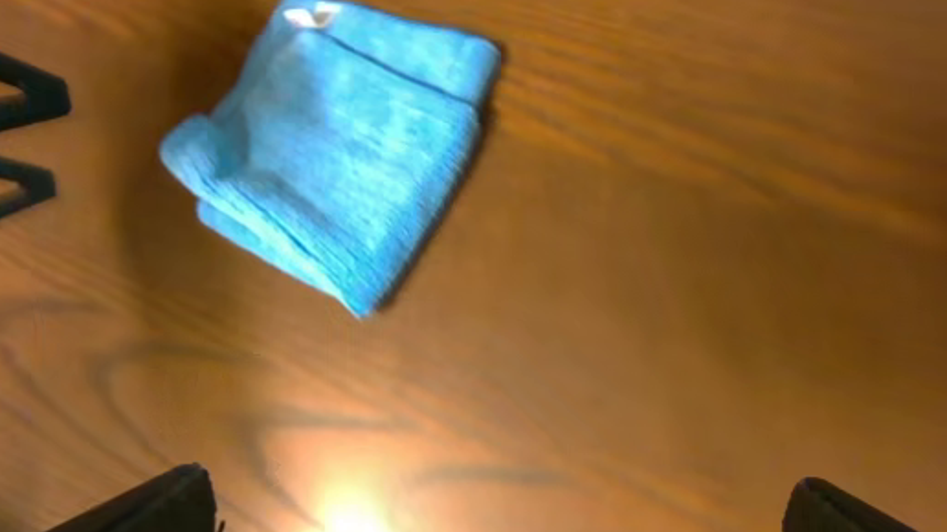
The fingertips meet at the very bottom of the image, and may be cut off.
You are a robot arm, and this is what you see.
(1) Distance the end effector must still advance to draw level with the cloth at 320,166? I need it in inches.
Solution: 11.4
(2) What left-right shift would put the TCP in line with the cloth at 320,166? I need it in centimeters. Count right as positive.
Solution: -10.8
